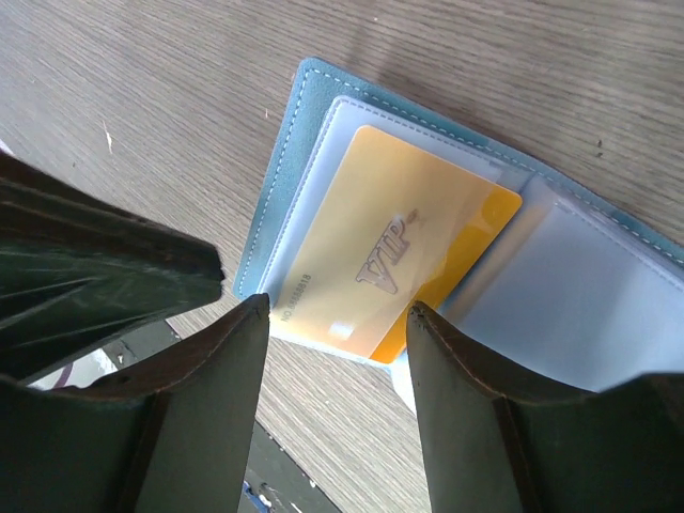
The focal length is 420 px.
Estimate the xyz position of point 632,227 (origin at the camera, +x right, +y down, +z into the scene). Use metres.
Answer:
(0.079, -0.008, 0.113)

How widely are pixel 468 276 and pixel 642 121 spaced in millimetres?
63

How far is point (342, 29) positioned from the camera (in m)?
0.157

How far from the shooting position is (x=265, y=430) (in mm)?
254

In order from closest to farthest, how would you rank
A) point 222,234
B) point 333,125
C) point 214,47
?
point 333,125 → point 214,47 → point 222,234

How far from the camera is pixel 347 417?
0.205 metres

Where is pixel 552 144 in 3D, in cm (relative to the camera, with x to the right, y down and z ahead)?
(6.1, -3.3, 12.2)

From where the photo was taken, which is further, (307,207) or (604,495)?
(307,207)

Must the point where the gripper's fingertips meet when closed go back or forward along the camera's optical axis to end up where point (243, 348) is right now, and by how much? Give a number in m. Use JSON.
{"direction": "back", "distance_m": 0.040}

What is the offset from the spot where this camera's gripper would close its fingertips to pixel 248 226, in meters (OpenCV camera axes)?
(-0.047, -0.034, 0.069)

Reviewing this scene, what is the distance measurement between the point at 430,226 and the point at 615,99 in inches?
2.32

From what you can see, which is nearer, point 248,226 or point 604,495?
point 604,495

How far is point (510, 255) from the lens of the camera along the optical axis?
126 millimetres

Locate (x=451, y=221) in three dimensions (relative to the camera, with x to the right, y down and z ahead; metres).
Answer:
(0.033, -0.010, 0.127)

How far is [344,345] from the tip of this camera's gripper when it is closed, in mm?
19

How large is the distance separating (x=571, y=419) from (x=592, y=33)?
4.26 inches

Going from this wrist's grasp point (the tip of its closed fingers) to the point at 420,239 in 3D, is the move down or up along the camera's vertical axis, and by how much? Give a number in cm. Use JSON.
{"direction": "up", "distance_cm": 2.3}

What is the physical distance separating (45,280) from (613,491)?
0.127m

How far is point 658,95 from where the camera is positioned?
4.11 inches

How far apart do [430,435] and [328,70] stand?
103mm

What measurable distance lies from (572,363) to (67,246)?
139 mm

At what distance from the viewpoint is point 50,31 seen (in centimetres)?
31.0

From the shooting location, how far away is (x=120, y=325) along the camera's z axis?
0.430 feet

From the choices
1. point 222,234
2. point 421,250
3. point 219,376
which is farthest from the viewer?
point 222,234

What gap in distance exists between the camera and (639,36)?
0.104 m

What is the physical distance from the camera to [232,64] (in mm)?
198
